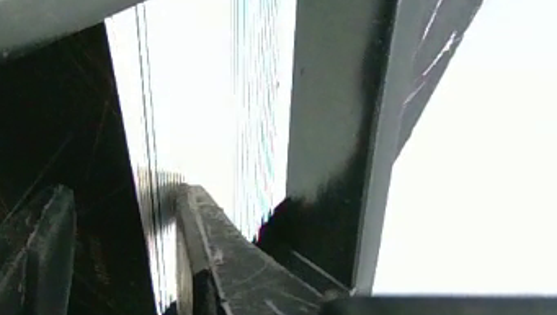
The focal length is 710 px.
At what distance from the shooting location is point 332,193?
0.173 m

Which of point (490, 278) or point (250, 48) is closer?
point (250, 48)

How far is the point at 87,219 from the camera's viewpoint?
14.5cm

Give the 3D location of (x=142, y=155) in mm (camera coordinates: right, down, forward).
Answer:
(-25, 0, 128)

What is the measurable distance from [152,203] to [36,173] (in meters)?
0.030

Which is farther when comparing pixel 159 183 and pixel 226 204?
pixel 226 204

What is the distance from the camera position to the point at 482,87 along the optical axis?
0.394 m

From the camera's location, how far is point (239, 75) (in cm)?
14.3

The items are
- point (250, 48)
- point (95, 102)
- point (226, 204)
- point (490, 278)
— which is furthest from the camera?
point (490, 278)

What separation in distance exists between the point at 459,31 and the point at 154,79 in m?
0.267

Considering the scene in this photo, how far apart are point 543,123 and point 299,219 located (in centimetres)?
23.7

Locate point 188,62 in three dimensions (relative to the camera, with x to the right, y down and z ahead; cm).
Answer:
(-1.7, -1.7, 12.7)

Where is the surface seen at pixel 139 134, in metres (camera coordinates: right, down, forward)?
(-0.025, -0.004, 0.124)

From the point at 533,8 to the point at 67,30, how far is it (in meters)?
0.346

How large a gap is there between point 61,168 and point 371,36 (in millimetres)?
68

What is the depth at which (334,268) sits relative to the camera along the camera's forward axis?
0.613 ft

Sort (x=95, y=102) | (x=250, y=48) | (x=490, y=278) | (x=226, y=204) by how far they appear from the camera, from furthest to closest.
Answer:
(x=490, y=278) → (x=226, y=204) → (x=250, y=48) → (x=95, y=102)

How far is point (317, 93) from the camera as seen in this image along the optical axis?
0.160 m

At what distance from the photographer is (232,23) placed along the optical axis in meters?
0.132

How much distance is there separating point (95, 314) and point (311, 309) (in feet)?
0.325

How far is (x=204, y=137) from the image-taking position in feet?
0.468

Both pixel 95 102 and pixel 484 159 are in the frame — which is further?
pixel 484 159

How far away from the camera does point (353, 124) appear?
0.159 meters
